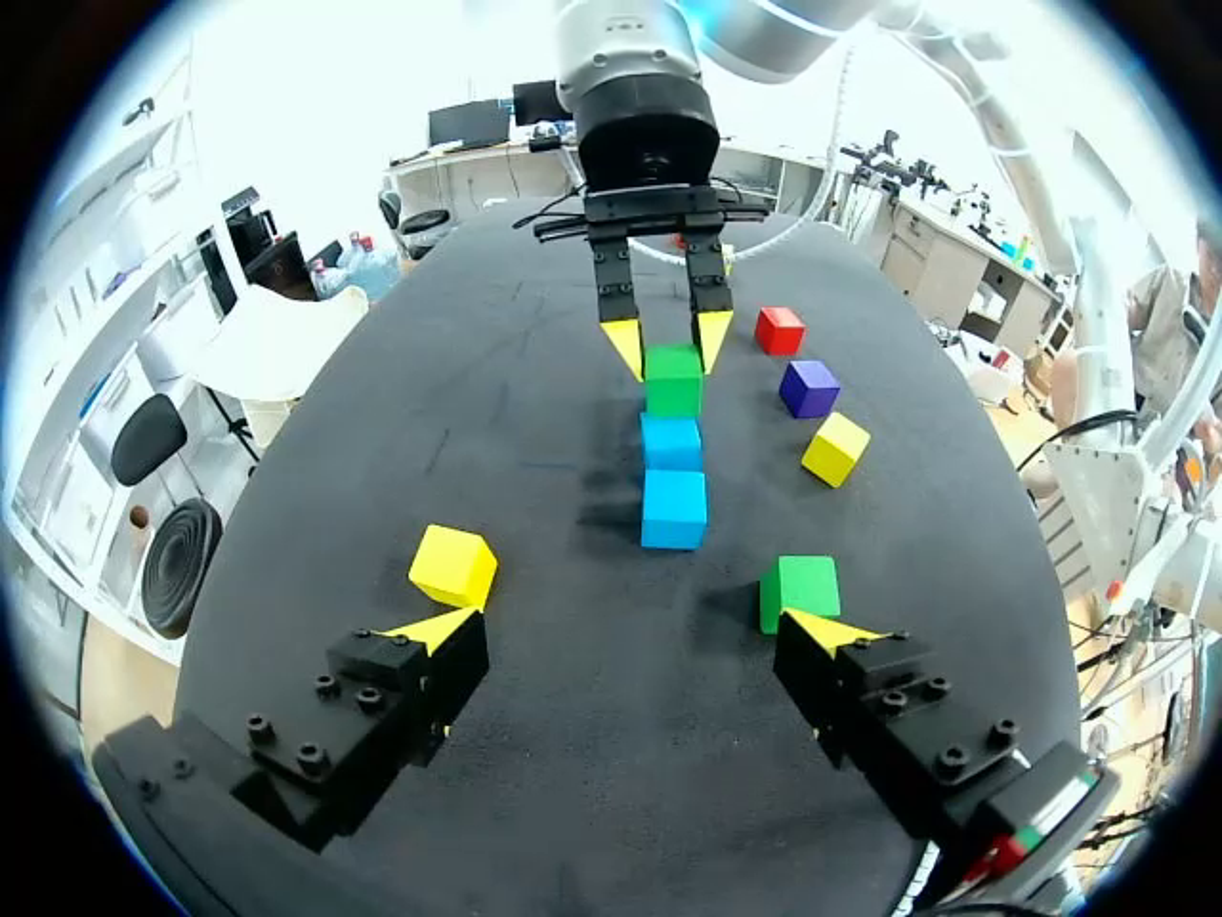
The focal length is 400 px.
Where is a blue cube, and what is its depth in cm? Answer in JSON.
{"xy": [676, 505], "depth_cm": 19.4}
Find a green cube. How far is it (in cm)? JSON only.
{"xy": [673, 367], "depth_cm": 21.4}
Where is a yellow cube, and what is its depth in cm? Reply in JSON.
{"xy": [842, 440], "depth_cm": 22.3}
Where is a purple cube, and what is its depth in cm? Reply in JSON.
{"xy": [808, 386], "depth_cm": 25.2}
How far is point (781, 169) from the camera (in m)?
1.99
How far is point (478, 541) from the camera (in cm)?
17.8
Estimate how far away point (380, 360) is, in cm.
31.2
